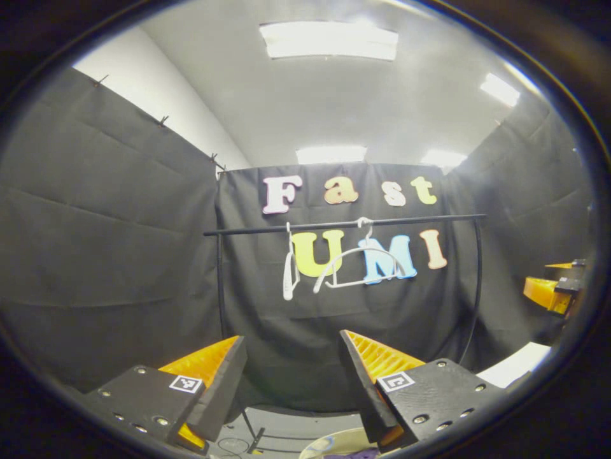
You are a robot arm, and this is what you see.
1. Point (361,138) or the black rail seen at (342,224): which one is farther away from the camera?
Point (361,138).
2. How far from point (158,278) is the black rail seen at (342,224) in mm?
883 mm.
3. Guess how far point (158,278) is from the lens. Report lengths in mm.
773 mm.
